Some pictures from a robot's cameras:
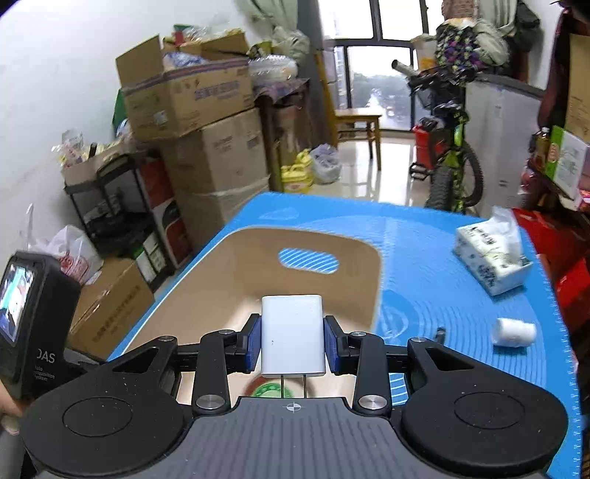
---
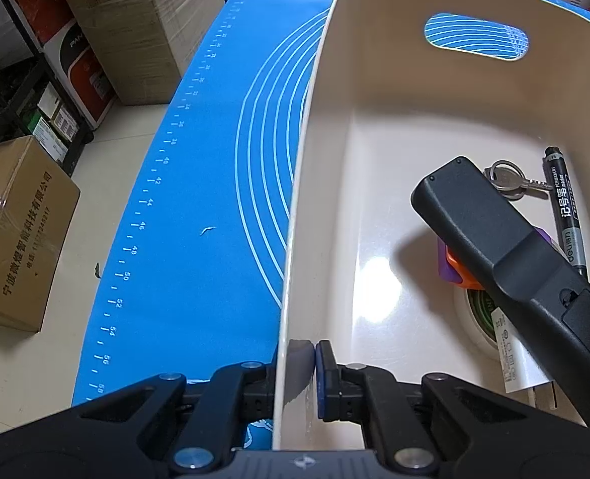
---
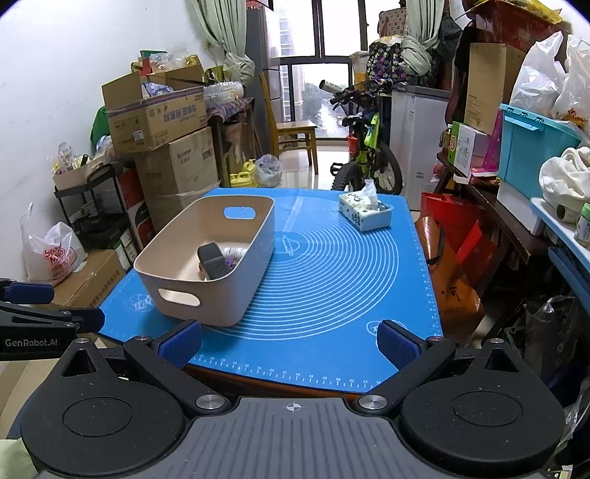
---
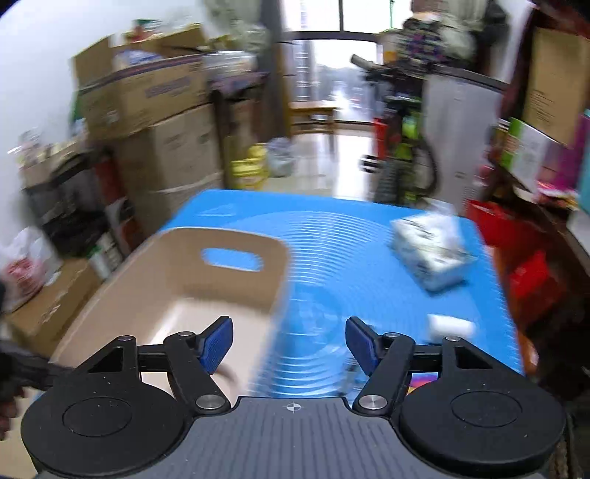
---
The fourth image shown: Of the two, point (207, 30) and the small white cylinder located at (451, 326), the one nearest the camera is the small white cylinder located at (451, 326).
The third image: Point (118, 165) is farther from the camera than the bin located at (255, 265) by 643 mm.
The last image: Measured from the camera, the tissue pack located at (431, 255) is 386 mm away.
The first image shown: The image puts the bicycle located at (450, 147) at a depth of 840 mm.
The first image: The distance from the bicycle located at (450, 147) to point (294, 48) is 1227 mm.
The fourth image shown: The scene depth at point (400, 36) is 1409 mm.
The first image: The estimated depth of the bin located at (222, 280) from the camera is 356 mm.
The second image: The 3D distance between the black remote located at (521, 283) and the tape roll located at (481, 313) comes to 38 mm.
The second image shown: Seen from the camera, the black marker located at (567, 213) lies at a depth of 217 mm.
